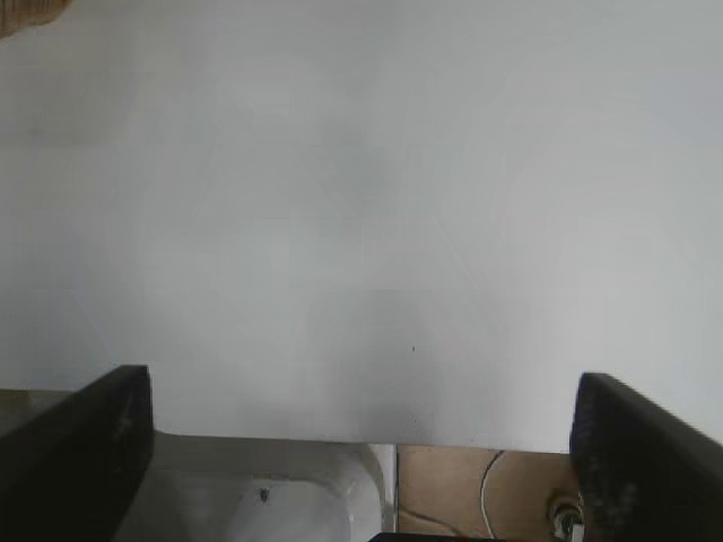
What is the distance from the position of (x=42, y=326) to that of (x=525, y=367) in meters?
0.252

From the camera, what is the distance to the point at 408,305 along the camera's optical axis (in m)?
0.291

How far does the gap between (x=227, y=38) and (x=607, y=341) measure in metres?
0.237

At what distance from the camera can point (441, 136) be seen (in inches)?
11.10

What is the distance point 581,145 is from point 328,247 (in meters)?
0.132

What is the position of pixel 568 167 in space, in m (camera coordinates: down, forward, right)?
(-0.043, 0.278, 0.097)

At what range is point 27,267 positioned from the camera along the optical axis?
307 mm

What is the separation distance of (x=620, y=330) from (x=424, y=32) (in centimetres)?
17.2

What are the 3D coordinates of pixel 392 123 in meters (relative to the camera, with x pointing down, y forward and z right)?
(-0.066, 0.283, 0.013)

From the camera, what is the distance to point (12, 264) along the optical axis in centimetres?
30.8

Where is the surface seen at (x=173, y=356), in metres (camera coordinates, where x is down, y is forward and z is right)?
(0.051, 0.305, -0.101)

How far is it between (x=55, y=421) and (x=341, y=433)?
8.74 inches

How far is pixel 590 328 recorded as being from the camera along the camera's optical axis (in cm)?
28.5

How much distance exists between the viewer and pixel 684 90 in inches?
10.65

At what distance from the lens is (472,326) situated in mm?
290

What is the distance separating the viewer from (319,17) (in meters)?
0.281

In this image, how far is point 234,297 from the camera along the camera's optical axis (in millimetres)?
299

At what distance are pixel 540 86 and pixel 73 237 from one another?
0.807ft
